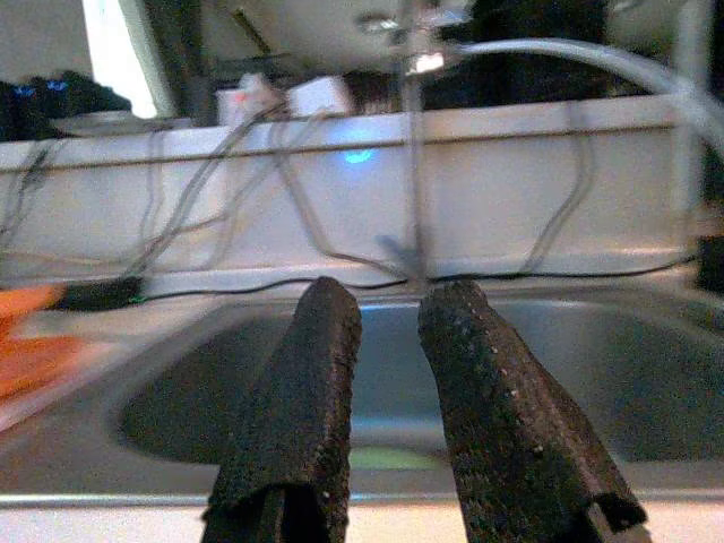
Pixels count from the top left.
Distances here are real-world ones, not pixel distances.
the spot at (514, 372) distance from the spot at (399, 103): 61.7cm.
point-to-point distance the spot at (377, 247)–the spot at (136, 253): 35.3cm.
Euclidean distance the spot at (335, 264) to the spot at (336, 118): 20.0cm.
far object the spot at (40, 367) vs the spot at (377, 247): The spot at (377, 247).
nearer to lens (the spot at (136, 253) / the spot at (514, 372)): The spot at (514, 372).
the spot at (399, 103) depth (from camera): 63.3cm.
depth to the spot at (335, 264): 64.6cm.
